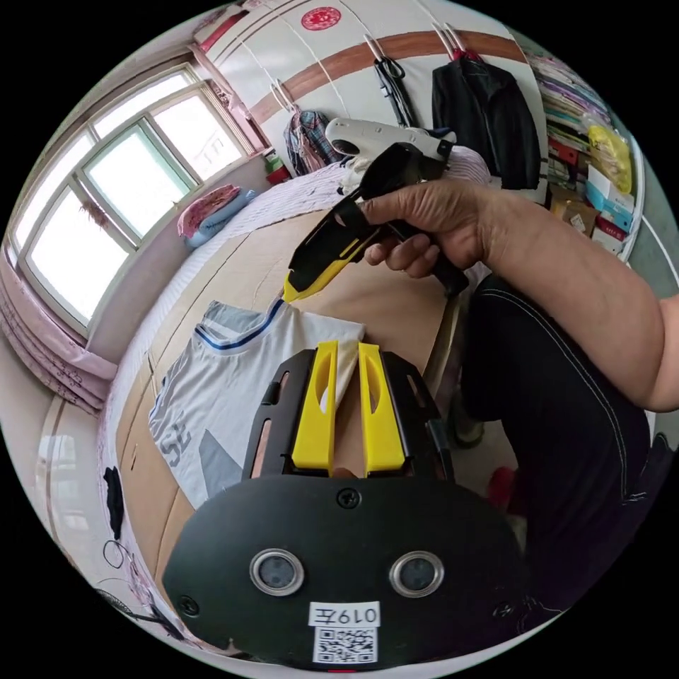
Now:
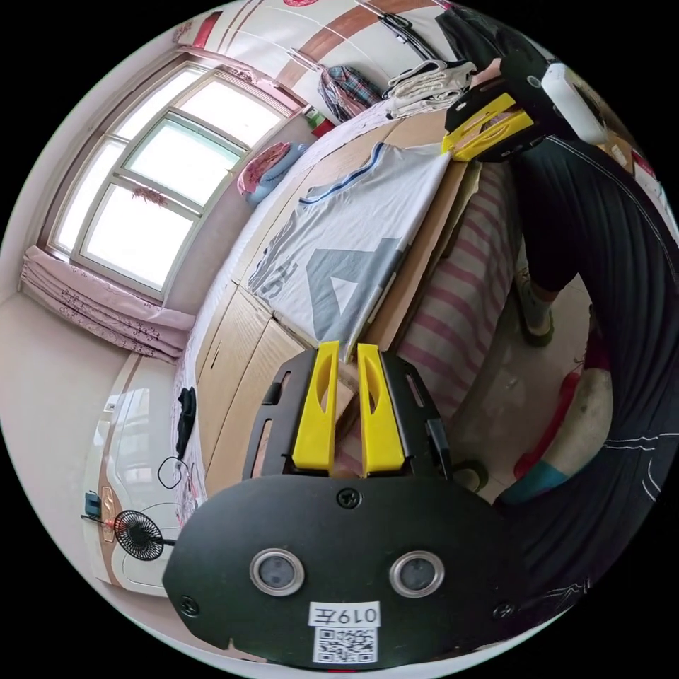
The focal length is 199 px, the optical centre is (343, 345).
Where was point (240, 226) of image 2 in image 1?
[174, 270]
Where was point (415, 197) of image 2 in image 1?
hidden
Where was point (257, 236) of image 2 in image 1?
[175, 313]
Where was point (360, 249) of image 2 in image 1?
hidden
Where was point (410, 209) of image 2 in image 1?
hidden
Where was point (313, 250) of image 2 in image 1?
[204, 427]
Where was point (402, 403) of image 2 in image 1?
on the gripper
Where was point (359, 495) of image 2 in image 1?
on the gripper
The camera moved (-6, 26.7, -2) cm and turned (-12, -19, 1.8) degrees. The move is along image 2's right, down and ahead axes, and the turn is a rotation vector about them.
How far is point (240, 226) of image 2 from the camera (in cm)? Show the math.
Same point in image 1: (174, 270)
Lens distortion: too large to triangulate
Estimated depth ≈ 190.2 cm
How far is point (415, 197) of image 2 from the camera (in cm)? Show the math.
Same point in image 1: hidden, so can't triangulate
Estimated depth ≈ 22.5 cm
